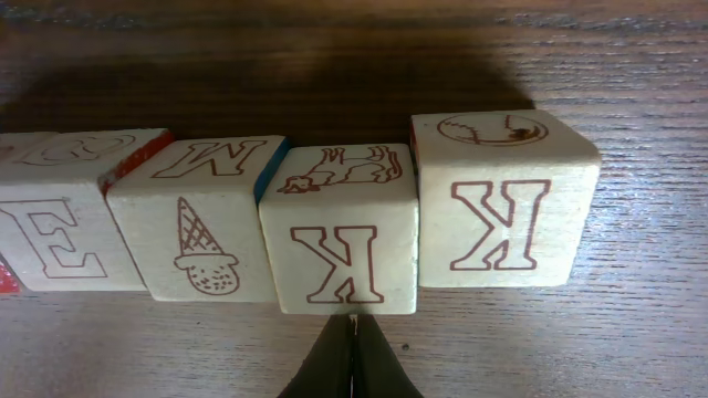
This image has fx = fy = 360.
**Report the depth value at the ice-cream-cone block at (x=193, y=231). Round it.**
7 cm

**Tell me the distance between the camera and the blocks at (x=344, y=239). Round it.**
7 cm

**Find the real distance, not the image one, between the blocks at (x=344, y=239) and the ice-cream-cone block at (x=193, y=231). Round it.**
3 cm

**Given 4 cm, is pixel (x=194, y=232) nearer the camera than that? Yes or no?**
no

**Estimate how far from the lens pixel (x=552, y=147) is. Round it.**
6 cm

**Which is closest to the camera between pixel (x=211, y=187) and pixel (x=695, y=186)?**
pixel (x=211, y=187)

